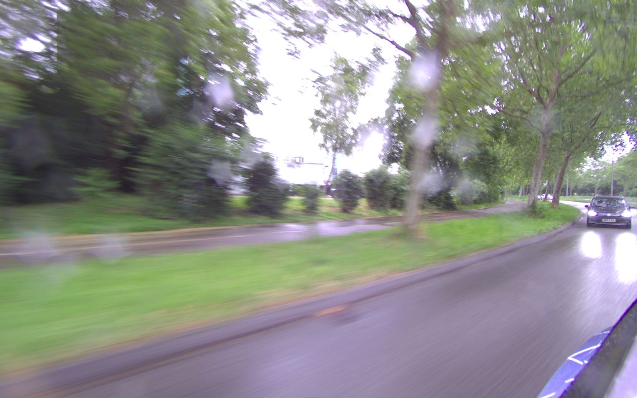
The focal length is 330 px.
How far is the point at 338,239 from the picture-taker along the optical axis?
8853mm

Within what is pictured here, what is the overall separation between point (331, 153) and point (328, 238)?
25.5 m

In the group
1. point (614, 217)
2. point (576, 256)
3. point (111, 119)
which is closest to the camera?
point (576, 256)

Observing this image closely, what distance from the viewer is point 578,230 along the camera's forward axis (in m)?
15.4

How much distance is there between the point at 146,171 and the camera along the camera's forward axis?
38.1ft

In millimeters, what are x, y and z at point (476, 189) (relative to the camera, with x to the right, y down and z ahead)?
(16317, -515, 33044)

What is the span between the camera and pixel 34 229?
9.39 meters

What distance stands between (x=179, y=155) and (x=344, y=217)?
8351 millimetres

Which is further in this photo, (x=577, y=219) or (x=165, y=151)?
(x=577, y=219)

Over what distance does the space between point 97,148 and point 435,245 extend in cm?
1257

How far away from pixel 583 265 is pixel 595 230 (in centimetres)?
1000

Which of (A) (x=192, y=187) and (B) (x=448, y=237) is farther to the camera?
(A) (x=192, y=187)

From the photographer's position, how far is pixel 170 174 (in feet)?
37.0

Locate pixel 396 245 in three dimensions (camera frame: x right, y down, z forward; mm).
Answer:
(2134, 1266, 8567)

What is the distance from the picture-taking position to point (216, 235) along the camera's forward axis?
10.0 metres

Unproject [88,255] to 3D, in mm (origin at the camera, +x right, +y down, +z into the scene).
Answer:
(-4179, 1071, 6092)

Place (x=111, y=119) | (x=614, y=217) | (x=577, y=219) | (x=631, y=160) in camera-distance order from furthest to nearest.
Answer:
(x=631, y=160) → (x=577, y=219) → (x=614, y=217) → (x=111, y=119)

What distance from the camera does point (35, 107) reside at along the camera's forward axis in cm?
1250

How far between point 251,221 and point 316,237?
15.3 ft

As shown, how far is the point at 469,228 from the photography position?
1305 centimetres

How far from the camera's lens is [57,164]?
1115 centimetres

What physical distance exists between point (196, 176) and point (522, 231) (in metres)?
11.8

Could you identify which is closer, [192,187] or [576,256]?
[576,256]
